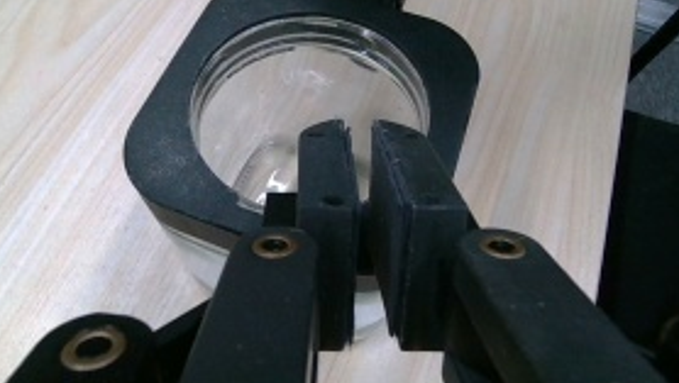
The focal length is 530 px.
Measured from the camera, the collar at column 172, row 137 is 120 mm away.
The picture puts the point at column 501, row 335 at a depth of 61 mm.
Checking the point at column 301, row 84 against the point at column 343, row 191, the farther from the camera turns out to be the point at column 301, row 84.
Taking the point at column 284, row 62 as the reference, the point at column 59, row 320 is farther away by 51 mm.
